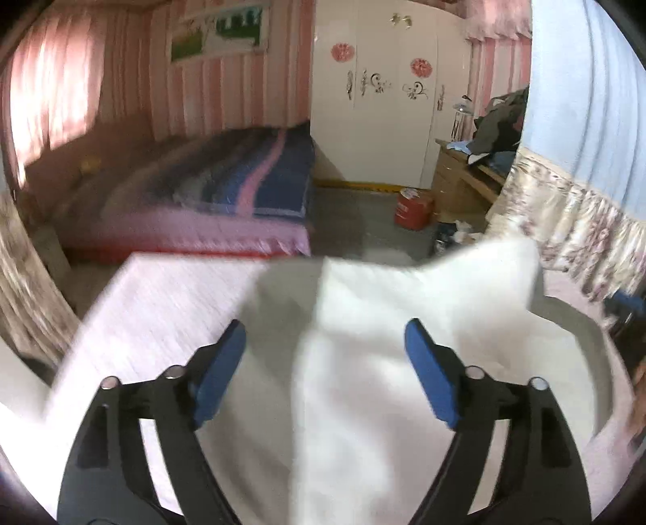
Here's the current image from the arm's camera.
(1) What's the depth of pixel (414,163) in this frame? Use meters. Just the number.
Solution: 2.31
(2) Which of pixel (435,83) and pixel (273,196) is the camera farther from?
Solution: pixel (435,83)
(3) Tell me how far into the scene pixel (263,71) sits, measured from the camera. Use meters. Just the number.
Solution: 2.16
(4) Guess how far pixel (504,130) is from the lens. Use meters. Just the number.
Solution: 1.02
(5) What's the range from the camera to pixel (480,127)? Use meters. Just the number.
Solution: 1.23
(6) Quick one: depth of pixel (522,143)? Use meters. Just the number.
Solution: 0.34
